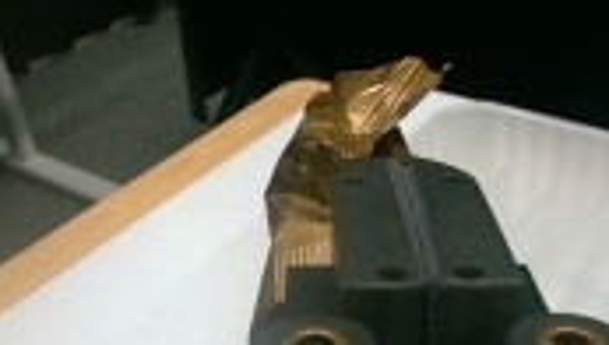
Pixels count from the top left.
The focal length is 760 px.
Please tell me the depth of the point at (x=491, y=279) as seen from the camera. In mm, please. 86 mm or so.
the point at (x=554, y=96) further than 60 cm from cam yes
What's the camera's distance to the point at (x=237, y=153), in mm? About 633 mm.
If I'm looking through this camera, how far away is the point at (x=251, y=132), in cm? Maybe 65.7 cm.
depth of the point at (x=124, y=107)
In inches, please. 88.3 in.
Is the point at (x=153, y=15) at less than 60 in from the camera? no
